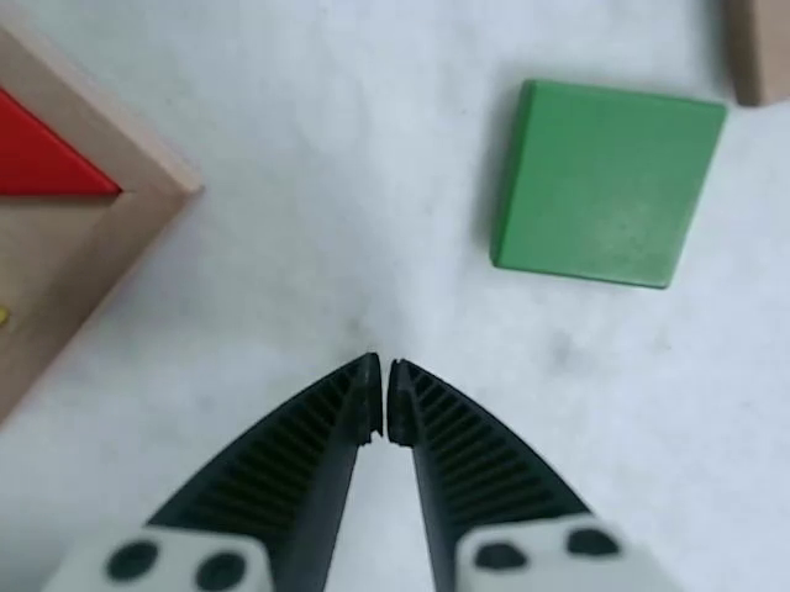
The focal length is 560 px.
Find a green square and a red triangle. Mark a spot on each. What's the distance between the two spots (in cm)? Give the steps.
Green square: at (607, 165), depth ≈ 10.1 cm
Red triangle: at (40, 165), depth ≈ 10.8 cm
Offset across the image ≈ 10.7 cm
Depth offset = 10.8 − 10.1 = 0.7 cm
Straight-line distance = √(offset across the image² + depth offset²) = √(10.7² + 0.7²) = 10.7 cm
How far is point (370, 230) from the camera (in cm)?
11.6
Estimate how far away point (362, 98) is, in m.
0.106
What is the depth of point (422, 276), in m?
0.119
